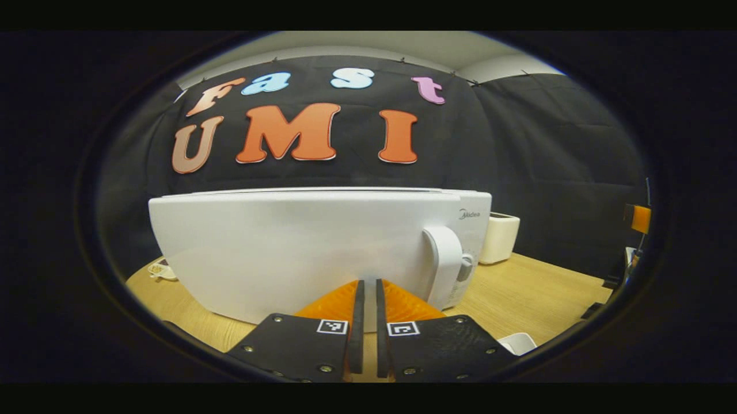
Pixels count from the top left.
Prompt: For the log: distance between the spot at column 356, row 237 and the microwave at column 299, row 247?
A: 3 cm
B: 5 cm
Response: B

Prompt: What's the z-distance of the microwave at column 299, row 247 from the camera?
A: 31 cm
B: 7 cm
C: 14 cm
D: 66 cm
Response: C

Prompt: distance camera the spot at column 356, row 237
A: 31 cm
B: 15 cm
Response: B

